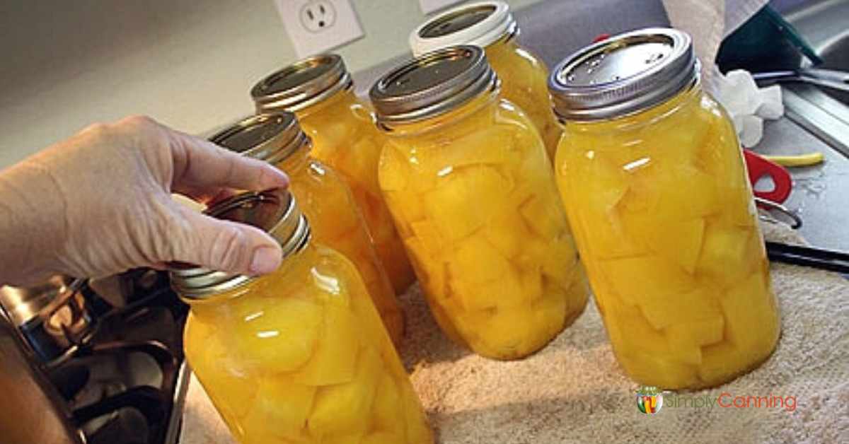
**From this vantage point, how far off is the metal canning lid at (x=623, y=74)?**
58.4cm.

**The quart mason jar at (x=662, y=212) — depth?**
57.9cm.

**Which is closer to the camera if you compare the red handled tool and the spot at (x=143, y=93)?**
The red handled tool.

